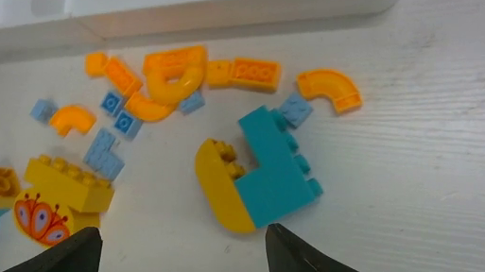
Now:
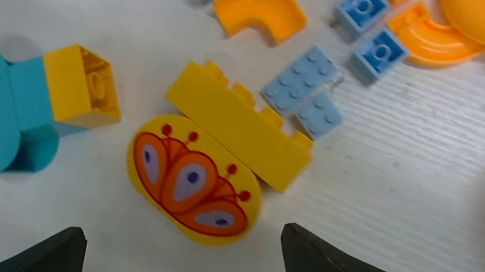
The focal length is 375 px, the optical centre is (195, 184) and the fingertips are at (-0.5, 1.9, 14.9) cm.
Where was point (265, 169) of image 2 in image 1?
[71, 201]
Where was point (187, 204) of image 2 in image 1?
[42, 232]
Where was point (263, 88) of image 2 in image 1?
[83, 158]
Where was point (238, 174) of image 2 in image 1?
[60, 208]
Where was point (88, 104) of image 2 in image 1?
out of view
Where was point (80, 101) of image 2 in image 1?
out of view
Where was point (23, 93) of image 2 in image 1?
out of view
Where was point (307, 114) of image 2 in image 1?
[106, 165]
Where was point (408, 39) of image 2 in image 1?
[136, 112]
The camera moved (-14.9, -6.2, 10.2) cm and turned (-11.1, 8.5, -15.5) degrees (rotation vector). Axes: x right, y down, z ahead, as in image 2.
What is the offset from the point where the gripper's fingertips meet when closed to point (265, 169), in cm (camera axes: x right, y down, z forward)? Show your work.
In image 1: (71, 201)
Lens distortion: small
Corrected for the turn = (71, 201) rotated by (11.1, -8.5, 15.5) degrees = (13, 83)
Shift in x = 13 − 265 = -252 px
Pixels from centre = 13 − 195 = -182 px
Depth = (focal length × move right − pixels from centre × move ahead) ÷ shift = (375 × (-14.9) − (-182) × 10.2) ÷ (-252) = (-5587.5 − (-1856.4)) ÷ (-252) = -3731.1 ÷ (-252) = 14.8 cm
Right of the camera = (x − centre x) × depth ÷ focal length = (265 − 195) × 14.8 ÷ 375 = 2.8 cm
Down from the camera = (y − centre y) × depth ÷ focal length = (169 − 184) × 14.8 ÷ 375 = -0.6 cm
Offset = (right, down, depth) − fingertips = (2.8, -0.6, 14.8) − (-0.5, 1.9, 14.9) = (3.3, -2.5, -0.1) cm
Between the fingers? no
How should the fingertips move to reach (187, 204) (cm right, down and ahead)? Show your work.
In image 1: (42, 232)
Lens distortion: small
Corrected for the turn = (42, 232) rotated by (11.1, -8.5, 15.5) degrees = (-26, 107)
Shift in x = -26 − 187 = -213 px
Pixels from centre = -26 − 195 = -221 px
Depth = (focal length × move right − pixels from centre × move ahead) ÷ shift = (375 × (-14.9) − (-221) × 10.2) ÷ (-213) = (-5587.5 − (-2254.2)) ÷ (-213) = -3333.3 ÷ (-213) = 15.6 cm
Right of the camera = (x − centre x) × depth ÷ focal length = (187 − 195) × 15.6 ÷ 375 = -0.3 cm
Down from the camera = (y − centre y) × depth ÷ focal length = (204 − 184) × 15.6 ÷ 375 = 0.8 cm
Offset = (right, down, depth) − fingertips = (-0.3, 0.8, 15.6) − (-0.5, 1.9, 14.9) = (0.2, -1.1, 0.7) cm
Between the fingers? maybe
